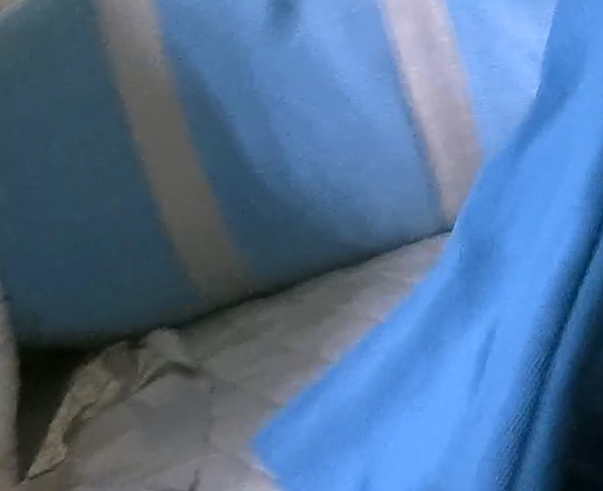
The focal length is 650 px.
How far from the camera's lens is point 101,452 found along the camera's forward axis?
0.38m

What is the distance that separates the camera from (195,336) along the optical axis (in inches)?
19.18

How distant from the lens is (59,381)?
1.558 ft

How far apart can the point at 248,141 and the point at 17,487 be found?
0.28 m

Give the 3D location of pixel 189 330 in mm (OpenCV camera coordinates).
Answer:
(-88, 63, 501)

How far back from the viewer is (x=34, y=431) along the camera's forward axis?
424 millimetres

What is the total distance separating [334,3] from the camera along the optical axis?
460mm

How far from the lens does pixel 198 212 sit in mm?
490

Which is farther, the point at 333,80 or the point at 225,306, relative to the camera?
the point at 225,306

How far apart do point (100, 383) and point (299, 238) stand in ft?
0.60

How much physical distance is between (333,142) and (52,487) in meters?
0.30

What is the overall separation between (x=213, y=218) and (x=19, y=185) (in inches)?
6.56

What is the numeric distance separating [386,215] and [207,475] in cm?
23.7

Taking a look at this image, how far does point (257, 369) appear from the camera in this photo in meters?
0.42

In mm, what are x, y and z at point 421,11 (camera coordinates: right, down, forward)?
(80, -172, 450)

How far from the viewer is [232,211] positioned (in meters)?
0.49

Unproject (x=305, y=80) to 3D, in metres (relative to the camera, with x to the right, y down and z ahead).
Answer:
(0.000, -0.120, 0.466)

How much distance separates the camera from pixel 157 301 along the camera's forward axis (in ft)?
1.68

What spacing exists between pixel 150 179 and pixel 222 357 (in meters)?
0.14

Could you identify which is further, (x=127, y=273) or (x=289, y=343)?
(x=127, y=273)
